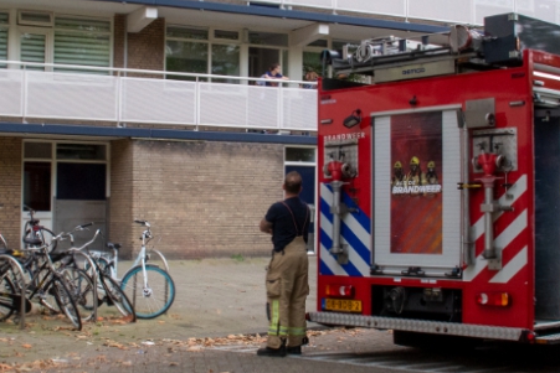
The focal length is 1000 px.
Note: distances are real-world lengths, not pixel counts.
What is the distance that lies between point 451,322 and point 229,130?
13489mm

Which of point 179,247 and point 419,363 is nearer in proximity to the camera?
point 419,363

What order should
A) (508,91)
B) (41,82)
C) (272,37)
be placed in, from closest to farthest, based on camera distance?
(508,91) → (41,82) → (272,37)

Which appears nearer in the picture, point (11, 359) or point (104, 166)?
point (11, 359)

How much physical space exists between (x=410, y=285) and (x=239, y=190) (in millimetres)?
13116

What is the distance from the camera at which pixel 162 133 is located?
69.0 ft

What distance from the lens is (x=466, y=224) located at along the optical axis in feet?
28.6

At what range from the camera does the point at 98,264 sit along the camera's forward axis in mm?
11543

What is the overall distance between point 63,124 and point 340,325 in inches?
477

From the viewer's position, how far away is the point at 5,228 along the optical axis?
21022 mm

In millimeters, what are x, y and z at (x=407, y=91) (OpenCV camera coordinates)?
(1148, -865, 9166)

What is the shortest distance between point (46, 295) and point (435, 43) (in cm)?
519

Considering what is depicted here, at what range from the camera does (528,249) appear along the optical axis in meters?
8.39

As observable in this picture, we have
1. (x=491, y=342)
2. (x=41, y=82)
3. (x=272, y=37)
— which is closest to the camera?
(x=491, y=342)

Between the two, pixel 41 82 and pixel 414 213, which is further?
pixel 41 82

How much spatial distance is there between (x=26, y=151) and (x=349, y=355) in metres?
13.2

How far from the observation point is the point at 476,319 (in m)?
8.62

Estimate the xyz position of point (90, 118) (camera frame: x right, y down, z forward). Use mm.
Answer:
(-3909, -1405, 20340)

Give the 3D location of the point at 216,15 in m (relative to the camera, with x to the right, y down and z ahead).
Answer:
(-1.44, -3.89, 22.65)

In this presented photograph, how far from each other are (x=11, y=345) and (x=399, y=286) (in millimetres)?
3832

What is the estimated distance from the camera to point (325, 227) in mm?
9779

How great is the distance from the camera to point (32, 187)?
70.3 ft

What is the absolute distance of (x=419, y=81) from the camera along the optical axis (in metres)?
9.10
